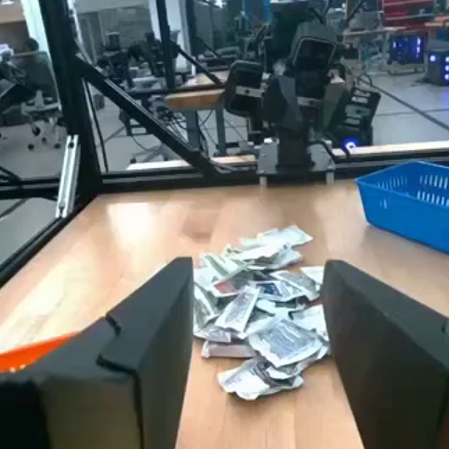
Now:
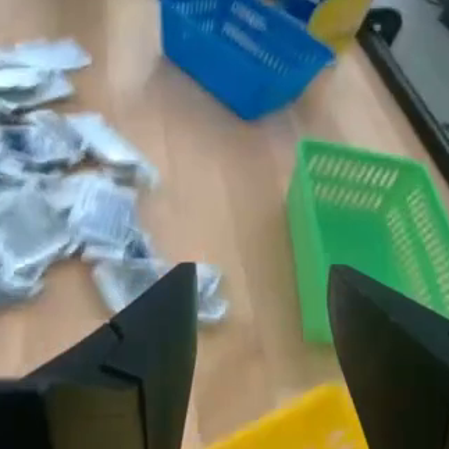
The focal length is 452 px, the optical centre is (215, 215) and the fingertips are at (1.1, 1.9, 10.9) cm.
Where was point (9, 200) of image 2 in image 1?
[269, 322]
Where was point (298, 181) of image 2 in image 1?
out of view
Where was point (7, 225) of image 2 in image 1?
[270, 338]
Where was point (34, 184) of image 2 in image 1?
[284, 313]
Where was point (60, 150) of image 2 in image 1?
[300, 292]
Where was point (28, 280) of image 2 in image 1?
[291, 374]
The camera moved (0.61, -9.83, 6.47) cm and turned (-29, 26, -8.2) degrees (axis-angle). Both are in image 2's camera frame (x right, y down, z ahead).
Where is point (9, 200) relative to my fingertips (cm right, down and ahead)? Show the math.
Match in image 1: (269, 322)
Lens distortion: small
Without the rotation = (269, 322) rotated by (29, -26, 8.2) degrees = (53, 75)
Shift in y = 75 - 200 = -125 px
Pixels from centre = 75 - 215 = -140 px
Depth = (focal length · move down - pixels from centre · move ahead) / shift = (452 · (-9.83) - (-140) · 6.47) / (-125) = (-4443.16 - (-905.8)) / (-125) = -3537.36 / (-125) = 28.3 cm
Right of the camera ≈ -13.0 cm
Down from the camera ≈ -0.9 cm
Offset = (right, down, depth) - fingertips = (-13.0, -0.9, 28.3) - (1.1, 1.9, 10.9) = (-14.1, -2.8, 17.4) cm
If I closed now, would that point be between the fingertips? no
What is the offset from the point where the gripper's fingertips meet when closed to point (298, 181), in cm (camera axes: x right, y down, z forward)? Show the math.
Match in image 1: out of view, so can't triangulate
Depth by eye ≈ 34.2 cm
Right of the camera = (x - centre x) · depth / focal length = (298 - 215) · 34.2 / 452 = 6.3 cm
Down from the camera = (y - centre y) · depth / focal length = (181 - 215) · 34.2 / 452 = -2.6 cm
Offset = (right, down, depth) - fingertips = (6.3, -2.6, 34.2) - (1.1, 1.9, 10.9) = (5.2, -4.5, 23.3) cm
If I closed now, would that point be between the fingertips? no
